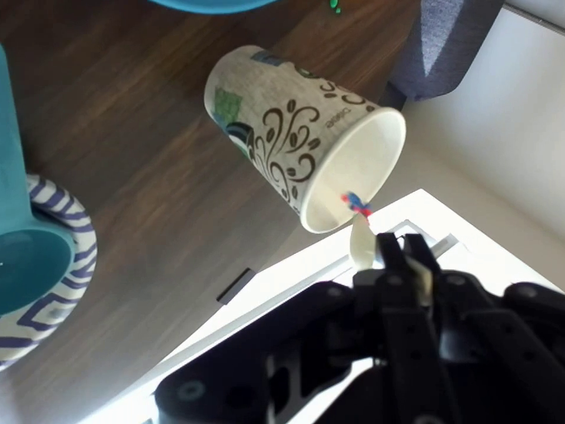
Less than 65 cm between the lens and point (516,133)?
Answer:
no
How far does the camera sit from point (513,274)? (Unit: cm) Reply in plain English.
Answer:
Looks like 126.0 cm.
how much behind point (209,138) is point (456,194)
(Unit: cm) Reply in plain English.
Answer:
Close to 115.0 cm.
